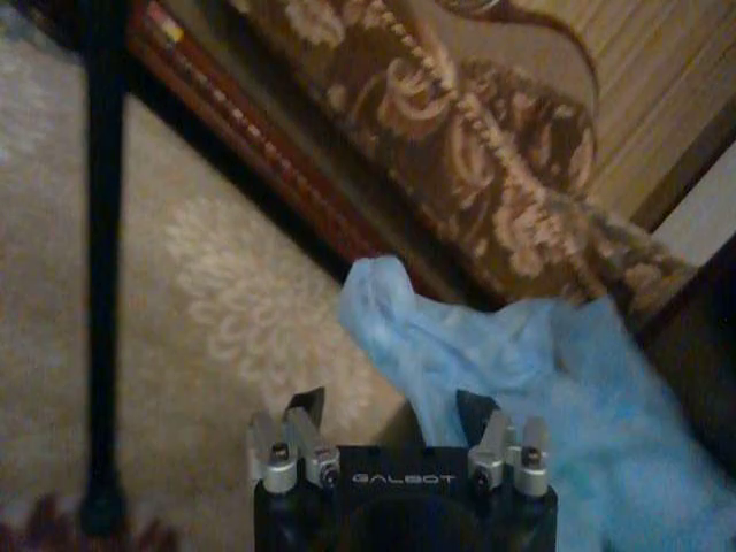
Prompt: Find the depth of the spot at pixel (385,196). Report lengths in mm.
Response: Its depth is about 848 millimetres.

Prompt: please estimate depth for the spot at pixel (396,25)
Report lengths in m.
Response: Around 0.671 metres.

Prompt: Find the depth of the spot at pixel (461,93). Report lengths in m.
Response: Depth: 0.747 metres.

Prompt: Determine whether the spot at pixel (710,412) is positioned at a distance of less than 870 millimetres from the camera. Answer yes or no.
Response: yes

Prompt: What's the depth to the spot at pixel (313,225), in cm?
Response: 84.9 centimetres.

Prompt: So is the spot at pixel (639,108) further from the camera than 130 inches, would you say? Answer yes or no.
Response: no

